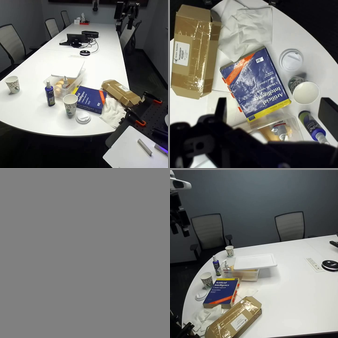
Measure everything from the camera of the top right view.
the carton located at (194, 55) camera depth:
579 millimetres.
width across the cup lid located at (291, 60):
86 millimetres.
